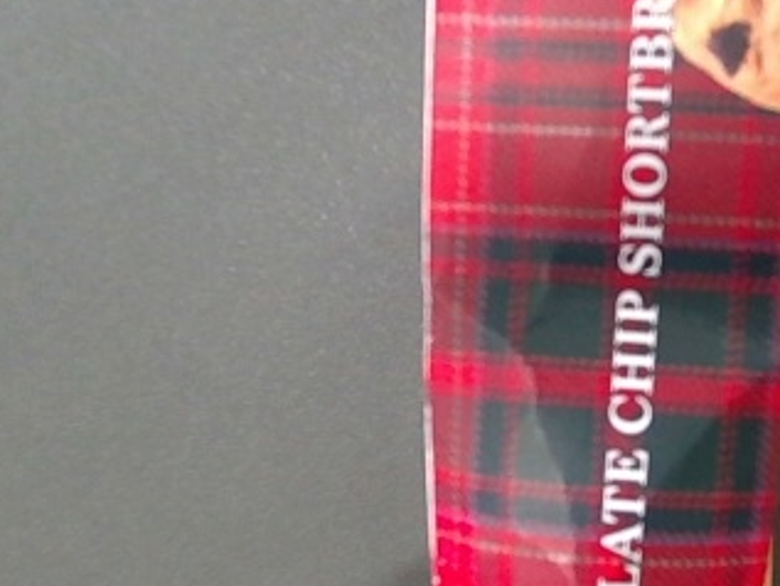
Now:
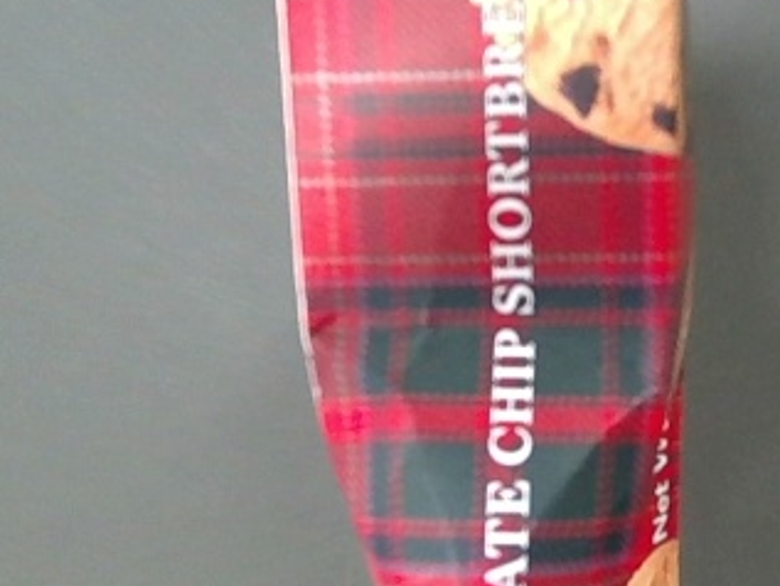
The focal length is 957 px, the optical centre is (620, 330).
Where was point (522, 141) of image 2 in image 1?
moved
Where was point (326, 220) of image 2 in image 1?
moved
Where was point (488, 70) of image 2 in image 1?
moved
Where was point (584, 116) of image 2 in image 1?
moved
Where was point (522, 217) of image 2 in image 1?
moved
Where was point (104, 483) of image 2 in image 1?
out of view
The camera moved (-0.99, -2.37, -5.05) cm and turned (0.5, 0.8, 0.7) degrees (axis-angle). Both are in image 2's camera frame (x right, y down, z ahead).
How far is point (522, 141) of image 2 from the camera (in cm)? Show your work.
Match in image 1: it moved, so can't triangulate
Estimated depth ≈ 10.1 cm
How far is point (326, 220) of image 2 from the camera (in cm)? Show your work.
Match in image 1: it moved, so can't triangulate
Estimated depth ≈ 10.4 cm
